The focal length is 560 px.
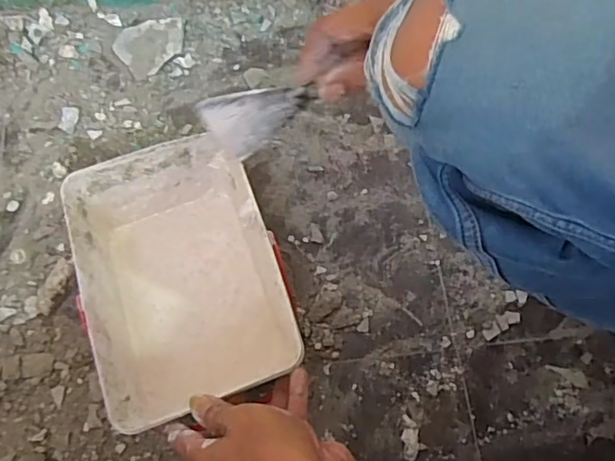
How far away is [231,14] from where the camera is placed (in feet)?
2.465

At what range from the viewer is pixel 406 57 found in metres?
0.259

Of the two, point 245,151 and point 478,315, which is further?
point 478,315

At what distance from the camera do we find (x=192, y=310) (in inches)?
23.08

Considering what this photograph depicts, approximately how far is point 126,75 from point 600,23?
60.1 centimetres

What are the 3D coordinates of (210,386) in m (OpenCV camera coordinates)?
(-0.095, 0.152, 0.543)

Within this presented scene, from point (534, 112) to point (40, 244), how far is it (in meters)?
0.555

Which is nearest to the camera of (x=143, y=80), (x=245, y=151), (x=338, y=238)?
(x=245, y=151)

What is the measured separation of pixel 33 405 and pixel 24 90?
384mm

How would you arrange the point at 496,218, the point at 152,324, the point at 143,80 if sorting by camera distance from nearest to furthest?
the point at 496,218 → the point at 152,324 → the point at 143,80

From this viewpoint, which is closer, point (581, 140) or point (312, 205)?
point (581, 140)

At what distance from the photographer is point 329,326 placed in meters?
0.601

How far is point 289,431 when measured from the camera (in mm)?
356

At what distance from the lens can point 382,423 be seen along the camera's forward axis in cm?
56.6

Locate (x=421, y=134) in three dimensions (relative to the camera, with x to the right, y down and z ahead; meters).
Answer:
(0.055, -0.046, 0.268)

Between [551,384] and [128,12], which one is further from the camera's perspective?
[128,12]

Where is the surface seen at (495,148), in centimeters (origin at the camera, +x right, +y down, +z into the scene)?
(8.6, -3.8, 25.6)

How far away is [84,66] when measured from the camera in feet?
2.340

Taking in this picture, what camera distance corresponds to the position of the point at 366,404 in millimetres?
574

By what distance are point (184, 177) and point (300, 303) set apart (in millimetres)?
183

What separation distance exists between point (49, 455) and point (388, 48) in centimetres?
49.6

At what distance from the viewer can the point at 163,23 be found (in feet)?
2.372

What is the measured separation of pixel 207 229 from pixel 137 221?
0.078m
